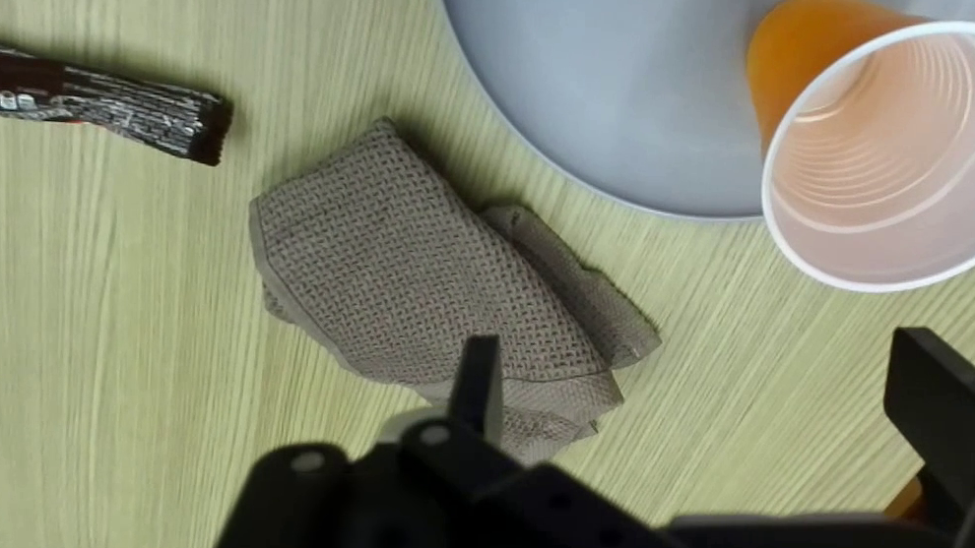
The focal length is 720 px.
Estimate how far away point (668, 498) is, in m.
0.487
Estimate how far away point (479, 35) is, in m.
0.318
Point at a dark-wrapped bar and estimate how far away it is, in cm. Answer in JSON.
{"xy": [86, 101], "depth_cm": 32.4}
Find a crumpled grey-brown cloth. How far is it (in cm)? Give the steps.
Position in the image: (426, 269)
Edge pixels: (275, 186), (618, 405)
Size in pixels = √((618 - 275)² + (405 - 186)²) = 407 px
Physical size ≈ 20.3 cm
Depth = focal length × physical size / size in pixels = 720 × 20.3 / 407 = 35.9 cm
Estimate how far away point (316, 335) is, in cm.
37.4
